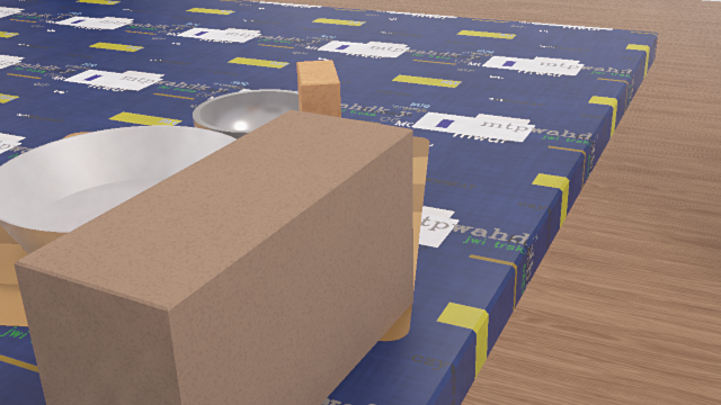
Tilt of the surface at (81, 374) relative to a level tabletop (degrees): 90°
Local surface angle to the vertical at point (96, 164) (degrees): 26°
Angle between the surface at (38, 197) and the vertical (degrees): 27°
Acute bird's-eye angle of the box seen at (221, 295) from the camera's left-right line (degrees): 61°
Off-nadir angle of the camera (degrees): 65°
